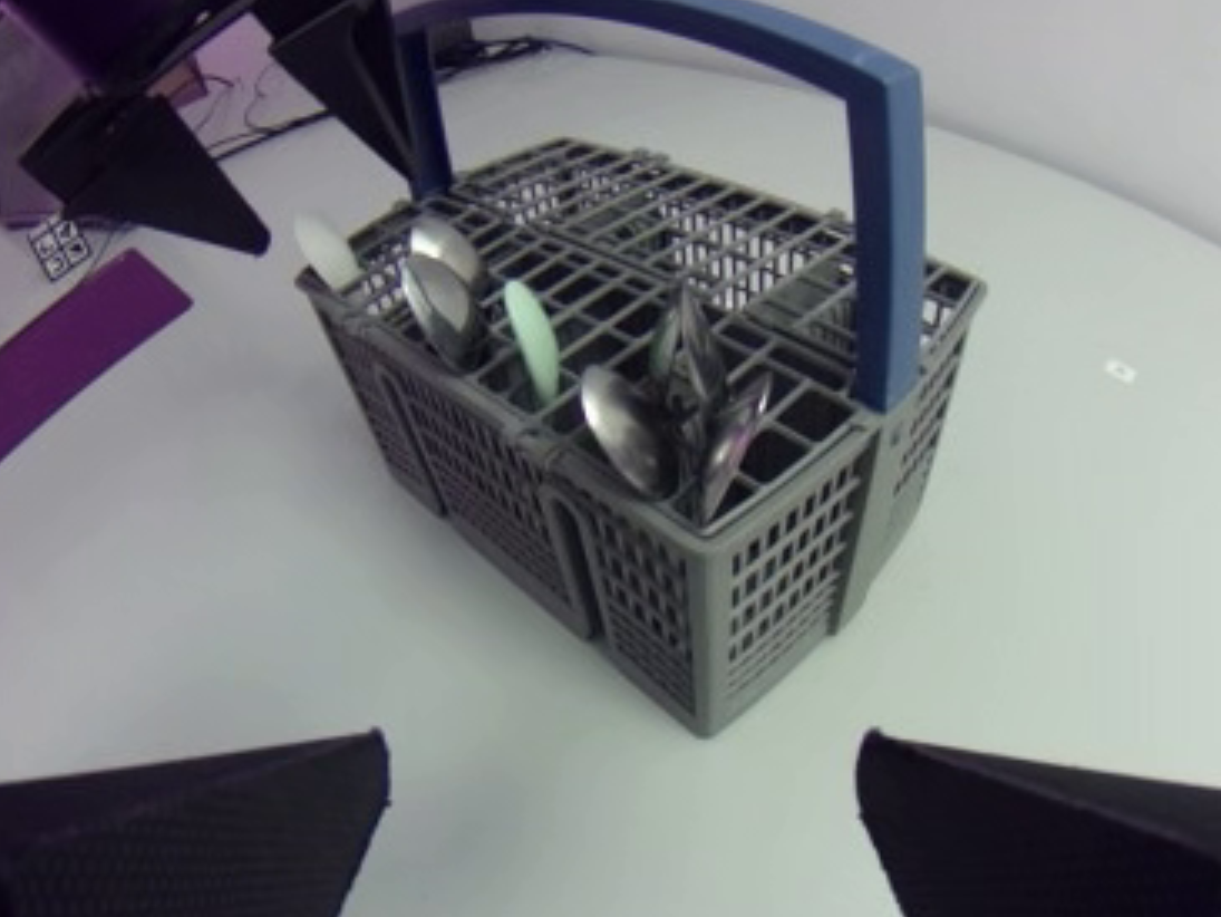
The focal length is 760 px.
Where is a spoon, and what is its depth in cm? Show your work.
Position in the image: (630, 426)
Opposite edges: (582, 373), (674, 488)
Size in the image = √((674 − 582)² + (488 − 373)²) = 147 px
Physical size ≈ 3.5 cm
Depth = focal length × physical size / size in the image = 760 × 3.5 / 147 = 18.1 cm
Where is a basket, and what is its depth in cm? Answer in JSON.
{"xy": [704, 600], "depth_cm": 19.2}
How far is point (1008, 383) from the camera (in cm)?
36.4
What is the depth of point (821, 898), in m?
0.23
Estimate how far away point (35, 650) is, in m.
0.32
